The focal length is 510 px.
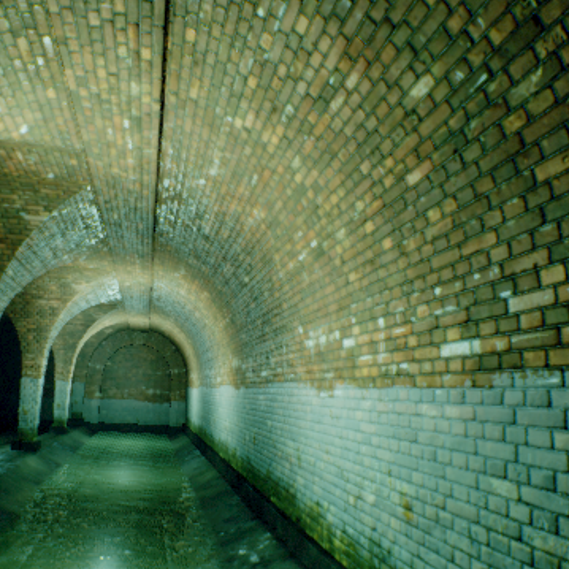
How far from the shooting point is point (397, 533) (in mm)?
3689

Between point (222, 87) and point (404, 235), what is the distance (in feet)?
6.48

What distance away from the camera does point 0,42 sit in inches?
146

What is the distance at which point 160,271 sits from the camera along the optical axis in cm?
1113

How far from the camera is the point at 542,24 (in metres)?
2.40

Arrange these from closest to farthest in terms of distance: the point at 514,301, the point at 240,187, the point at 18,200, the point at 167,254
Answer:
the point at 514,301
the point at 240,187
the point at 18,200
the point at 167,254

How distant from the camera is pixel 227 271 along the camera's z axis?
839 cm

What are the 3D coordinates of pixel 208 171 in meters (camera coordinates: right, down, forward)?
(-0.91, -1.27, 5.84)

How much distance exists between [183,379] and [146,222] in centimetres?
1571

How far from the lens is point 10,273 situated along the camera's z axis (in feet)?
24.8

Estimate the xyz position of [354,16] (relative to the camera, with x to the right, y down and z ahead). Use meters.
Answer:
(0.35, -1.51, 3.14)

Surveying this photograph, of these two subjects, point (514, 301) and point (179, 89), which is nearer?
point (514, 301)

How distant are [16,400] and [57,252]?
15.4 metres

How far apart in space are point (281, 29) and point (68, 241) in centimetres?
614

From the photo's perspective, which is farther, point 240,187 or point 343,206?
point 240,187

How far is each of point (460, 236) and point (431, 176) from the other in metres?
0.42

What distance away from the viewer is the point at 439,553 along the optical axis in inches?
126

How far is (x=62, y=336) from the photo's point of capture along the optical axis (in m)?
16.5

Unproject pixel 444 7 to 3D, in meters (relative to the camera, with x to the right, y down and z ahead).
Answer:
(0.72, -1.31, 2.73)

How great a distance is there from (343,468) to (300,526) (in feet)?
4.91

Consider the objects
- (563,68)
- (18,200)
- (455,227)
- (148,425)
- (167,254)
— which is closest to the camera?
(563,68)

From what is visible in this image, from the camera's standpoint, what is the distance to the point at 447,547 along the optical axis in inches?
123

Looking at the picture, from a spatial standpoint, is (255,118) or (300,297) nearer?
(255,118)
